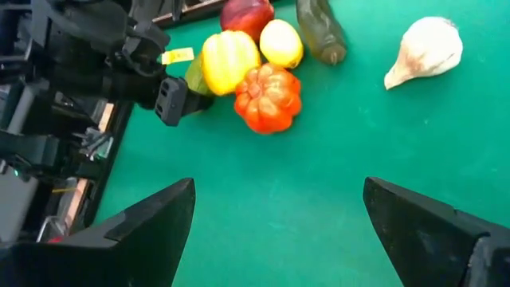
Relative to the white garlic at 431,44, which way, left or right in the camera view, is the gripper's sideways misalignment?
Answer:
left
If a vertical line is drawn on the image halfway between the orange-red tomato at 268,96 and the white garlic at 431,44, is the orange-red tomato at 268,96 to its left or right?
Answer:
left
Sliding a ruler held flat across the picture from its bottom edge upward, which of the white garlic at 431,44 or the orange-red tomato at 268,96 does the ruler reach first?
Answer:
the orange-red tomato
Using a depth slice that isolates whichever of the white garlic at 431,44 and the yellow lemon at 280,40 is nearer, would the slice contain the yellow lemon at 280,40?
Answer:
no
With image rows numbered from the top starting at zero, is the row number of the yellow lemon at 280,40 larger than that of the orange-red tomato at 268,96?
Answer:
no
